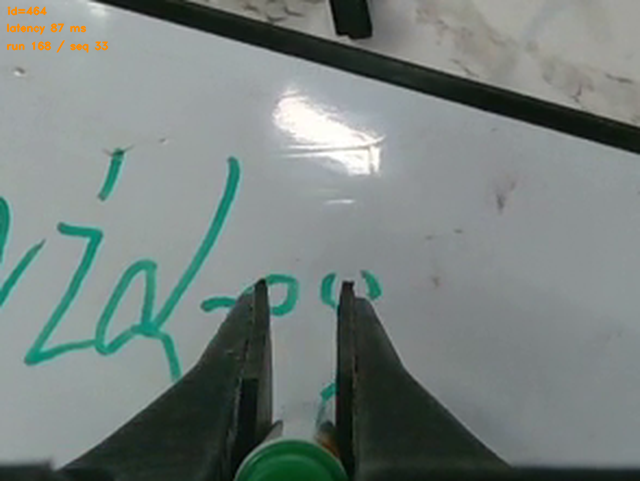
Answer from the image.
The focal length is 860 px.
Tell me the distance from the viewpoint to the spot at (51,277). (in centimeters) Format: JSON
{"answer_cm": 21.0}
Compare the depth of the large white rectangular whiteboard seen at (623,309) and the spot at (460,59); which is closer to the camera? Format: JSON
{"answer": "large white rectangular whiteboard seen at (623,309)"}
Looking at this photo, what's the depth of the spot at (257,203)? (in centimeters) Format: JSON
{"answer_cm": 19.8}
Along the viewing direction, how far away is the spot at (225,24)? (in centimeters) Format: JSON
{"answer_cm": 19.6}
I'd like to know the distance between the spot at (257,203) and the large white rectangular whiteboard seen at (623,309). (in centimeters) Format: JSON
{"answer_cm": 8.5}
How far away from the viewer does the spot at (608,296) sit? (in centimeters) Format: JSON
{"answer_cm": 18.7}
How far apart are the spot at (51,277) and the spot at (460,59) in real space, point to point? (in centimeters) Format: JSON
{"answer_cm": 16.3}
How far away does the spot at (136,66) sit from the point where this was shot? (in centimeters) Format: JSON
{"answer_cm": 20.0}
